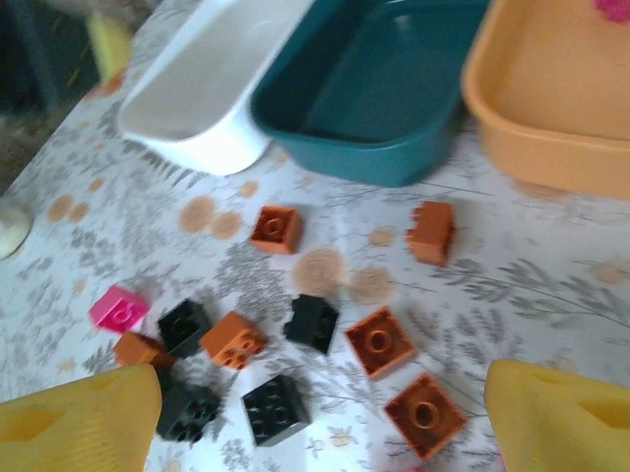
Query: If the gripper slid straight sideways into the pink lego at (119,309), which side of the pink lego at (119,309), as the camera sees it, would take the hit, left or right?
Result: right
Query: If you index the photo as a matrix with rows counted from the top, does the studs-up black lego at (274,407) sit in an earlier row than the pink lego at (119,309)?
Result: no
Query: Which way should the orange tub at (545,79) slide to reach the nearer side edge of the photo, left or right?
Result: right
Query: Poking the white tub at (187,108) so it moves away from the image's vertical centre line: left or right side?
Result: right
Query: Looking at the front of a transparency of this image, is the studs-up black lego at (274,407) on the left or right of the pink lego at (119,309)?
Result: right
